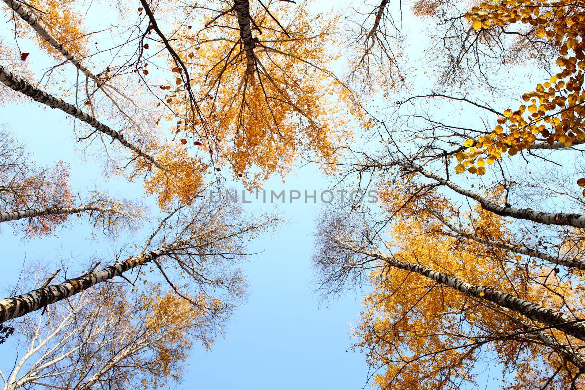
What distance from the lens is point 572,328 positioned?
2.80 metres

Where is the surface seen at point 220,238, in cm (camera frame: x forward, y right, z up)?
(600, -174, -106)

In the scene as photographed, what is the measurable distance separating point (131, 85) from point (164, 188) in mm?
3717

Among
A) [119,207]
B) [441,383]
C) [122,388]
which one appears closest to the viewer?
[441,383]

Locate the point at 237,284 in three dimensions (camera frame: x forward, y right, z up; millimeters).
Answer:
(6695, -1493, -2414)

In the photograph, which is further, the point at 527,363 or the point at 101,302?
the point at 101,302

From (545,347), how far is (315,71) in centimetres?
763

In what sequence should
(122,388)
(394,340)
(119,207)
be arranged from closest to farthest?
(394,340), (122,388), (119,207)

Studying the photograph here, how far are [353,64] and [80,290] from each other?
7.69 meters

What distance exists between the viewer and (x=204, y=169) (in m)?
5.78

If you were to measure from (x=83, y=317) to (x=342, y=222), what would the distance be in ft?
25.8

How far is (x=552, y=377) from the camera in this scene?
6.86 ft

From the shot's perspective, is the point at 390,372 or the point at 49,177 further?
the point at 49,177

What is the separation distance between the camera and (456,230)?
5.97m

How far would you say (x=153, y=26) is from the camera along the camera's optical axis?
5.32 feet

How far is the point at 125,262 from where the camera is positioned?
4.34 meters

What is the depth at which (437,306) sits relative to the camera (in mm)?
6203

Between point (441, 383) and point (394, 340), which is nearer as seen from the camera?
point (441, 383)

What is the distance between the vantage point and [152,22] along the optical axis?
5.27 ft

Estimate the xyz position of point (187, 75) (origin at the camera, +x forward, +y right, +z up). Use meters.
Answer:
(1.82, -0.77, 0.88)

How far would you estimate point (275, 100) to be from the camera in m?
6.14

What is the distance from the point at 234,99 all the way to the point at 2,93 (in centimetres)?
783

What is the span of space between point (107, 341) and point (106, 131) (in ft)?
16.2
